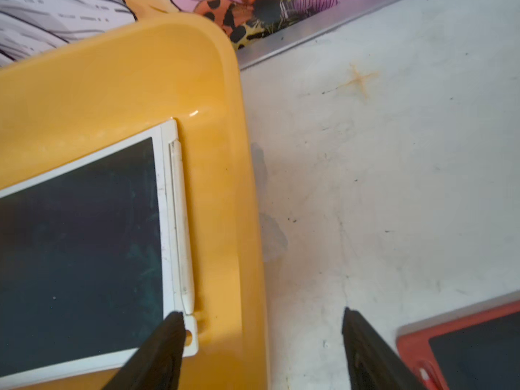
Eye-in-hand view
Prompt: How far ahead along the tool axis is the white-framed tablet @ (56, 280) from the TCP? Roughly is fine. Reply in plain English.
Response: For the fingertips to be even with the white-framed tablet @ (56, 280), the arm must advance 7 cm.

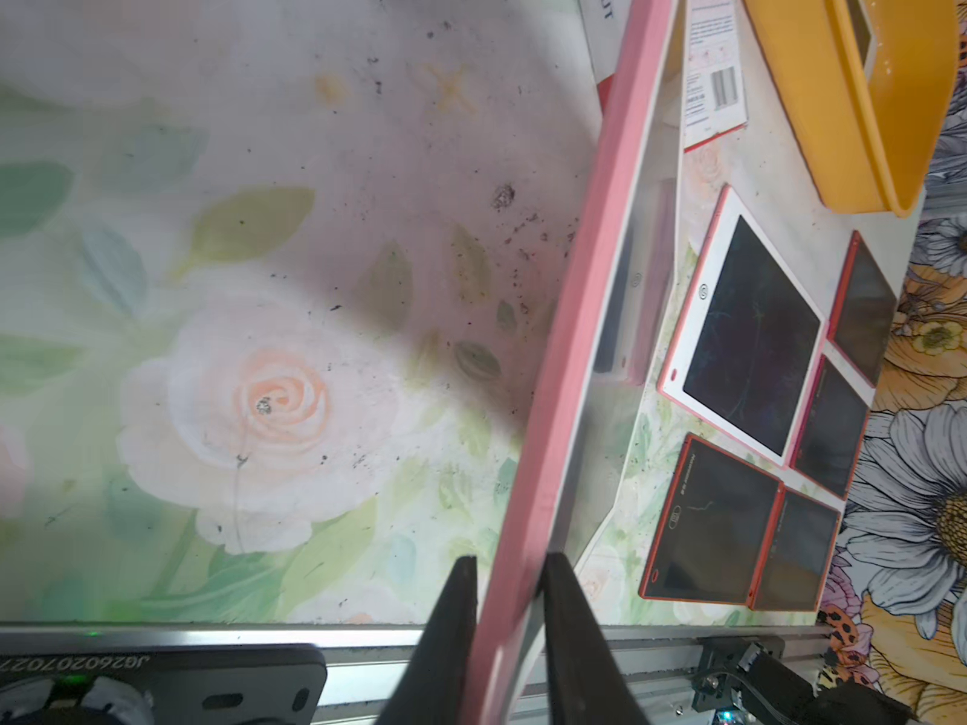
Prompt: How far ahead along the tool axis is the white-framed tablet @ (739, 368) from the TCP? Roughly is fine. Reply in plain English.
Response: For the fingertips to be even with the white-framed tablet @ (739, 368), the arm must advance 30 cm.

